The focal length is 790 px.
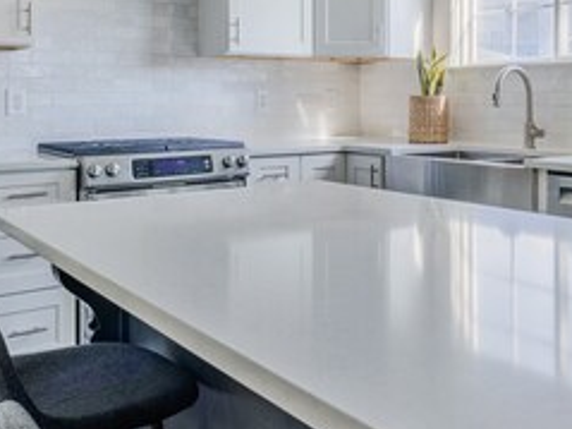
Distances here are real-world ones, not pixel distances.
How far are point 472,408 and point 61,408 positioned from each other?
94cm

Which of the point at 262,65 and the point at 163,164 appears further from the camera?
the point at 262,65

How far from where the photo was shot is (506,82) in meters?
3.87

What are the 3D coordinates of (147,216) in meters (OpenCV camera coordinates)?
(-0.29, 0.00, 1.68)

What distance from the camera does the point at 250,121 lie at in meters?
4.40

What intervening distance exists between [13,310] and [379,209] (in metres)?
1.89

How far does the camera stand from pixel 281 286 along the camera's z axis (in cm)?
109

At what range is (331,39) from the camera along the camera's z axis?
4.17 meters

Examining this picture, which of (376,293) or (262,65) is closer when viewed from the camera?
(376,293)

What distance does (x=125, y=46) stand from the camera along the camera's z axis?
3.94 meters

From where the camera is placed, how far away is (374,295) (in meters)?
1.04

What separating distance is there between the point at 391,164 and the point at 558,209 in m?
1.02

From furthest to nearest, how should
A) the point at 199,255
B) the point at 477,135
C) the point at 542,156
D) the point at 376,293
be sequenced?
the point at 477,135, the point at 542,156, the point at 199,255, the point at 376,293

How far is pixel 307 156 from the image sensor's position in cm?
397

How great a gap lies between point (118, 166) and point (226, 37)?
39.3 inches

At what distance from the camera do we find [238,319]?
930 millimetres

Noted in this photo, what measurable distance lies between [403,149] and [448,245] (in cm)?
245

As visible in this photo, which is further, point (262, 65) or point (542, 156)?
point (262, 65)

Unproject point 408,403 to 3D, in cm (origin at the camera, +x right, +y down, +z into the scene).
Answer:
(10, 16, 68)

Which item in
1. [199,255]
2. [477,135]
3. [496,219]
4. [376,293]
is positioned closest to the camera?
[376,293]

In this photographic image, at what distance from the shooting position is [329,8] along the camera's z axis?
4.15m

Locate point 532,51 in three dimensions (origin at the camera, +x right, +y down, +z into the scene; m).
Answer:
(1.23, -0.81, 3.81)

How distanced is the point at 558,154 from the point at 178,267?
2.64 meters
